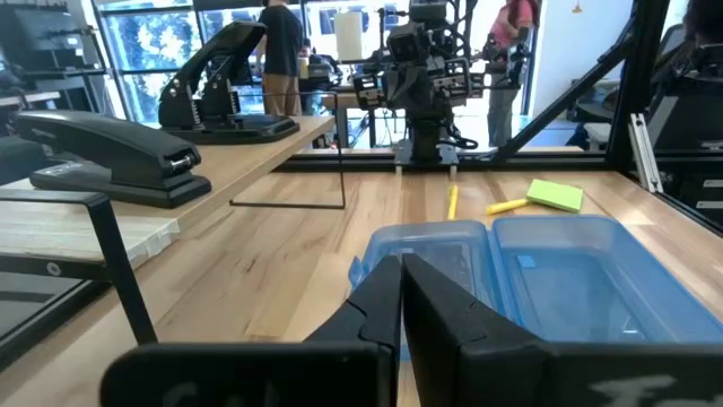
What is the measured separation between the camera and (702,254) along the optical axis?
0.418 meters

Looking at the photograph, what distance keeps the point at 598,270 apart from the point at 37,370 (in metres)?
0.535

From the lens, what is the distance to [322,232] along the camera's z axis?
0.512 metres

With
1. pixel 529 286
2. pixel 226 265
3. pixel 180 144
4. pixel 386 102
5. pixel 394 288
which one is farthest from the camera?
pixel 386 102

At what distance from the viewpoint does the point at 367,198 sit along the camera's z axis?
2.032ft

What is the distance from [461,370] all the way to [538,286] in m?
0.361

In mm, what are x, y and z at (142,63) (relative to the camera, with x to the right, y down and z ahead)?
(-2270, -1456, 3694)

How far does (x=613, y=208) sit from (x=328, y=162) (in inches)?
20.22

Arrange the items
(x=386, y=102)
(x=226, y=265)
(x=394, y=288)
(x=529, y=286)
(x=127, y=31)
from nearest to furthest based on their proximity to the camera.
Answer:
(x=394, y=288), (x=529, y=286), (x=226, y=265), (x=386, y=102), (x=127, y=31)

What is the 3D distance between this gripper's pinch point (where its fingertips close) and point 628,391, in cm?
7.5

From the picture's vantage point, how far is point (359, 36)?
2.133m

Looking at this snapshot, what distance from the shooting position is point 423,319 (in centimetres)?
7.8

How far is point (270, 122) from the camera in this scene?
43.1 centimetres

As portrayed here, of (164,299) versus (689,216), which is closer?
(164,299)

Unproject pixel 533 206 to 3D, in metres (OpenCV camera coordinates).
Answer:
(0.259, -0.001, 0.561)

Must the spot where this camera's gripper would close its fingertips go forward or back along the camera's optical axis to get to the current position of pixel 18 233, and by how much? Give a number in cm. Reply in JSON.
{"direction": "forward", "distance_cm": 8.8}

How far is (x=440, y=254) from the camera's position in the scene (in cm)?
43.7

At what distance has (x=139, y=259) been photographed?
19.6 cm

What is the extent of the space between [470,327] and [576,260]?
41.7 centimetres

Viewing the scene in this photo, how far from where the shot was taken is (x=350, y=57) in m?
2.182

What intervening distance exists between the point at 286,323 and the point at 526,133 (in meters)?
0.581

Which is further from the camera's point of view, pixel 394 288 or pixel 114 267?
pixel 114 267

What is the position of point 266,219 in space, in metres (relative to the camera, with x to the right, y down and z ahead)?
(-0.150, 0.020, 0.554)

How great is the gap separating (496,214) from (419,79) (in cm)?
23.3

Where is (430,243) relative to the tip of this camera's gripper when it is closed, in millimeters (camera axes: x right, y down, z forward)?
(69, 26, 335)

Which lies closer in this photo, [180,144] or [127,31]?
[180,144]

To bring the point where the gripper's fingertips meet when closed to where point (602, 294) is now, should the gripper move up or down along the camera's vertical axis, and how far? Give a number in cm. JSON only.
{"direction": "down", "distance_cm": 6.8}
